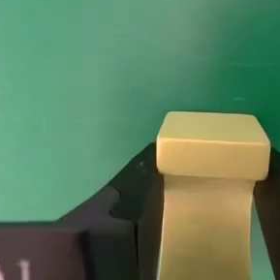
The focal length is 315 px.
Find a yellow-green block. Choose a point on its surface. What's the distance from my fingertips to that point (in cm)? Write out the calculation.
Where the fingertips would meet: pixel (207, 163), depth ≈ 11.0 cm
Yellow-green block: pixel (213, 149), depth ≈ 8.2 cm
Ahead = object depth − fingertip depth = 8.2 − 11.0 = -2.8 cm
Right of the fingertips ≈ -0.1 cm
Down from the fingertips ≈ -0.8 cm
Total distance = √(ahead² + right² + down²) = √((-2.8)² + (-0.1)² + (-0.8)²) = 2.9 cm
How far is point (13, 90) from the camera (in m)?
0.111
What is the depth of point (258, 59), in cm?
9.4
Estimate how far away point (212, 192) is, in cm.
9.0
